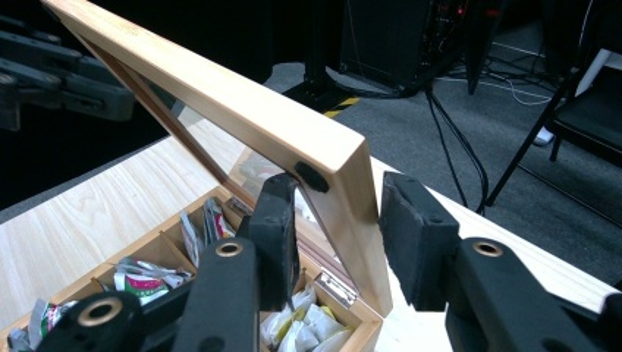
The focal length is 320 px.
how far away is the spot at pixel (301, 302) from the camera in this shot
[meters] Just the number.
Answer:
0.284
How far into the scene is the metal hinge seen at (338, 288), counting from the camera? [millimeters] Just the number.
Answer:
277
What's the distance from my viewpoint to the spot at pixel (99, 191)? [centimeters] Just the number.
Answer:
47.4
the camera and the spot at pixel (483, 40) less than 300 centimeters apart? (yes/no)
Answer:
yes
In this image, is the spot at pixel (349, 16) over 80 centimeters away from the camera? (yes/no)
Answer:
yes
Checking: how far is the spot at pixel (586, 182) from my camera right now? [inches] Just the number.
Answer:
49.4
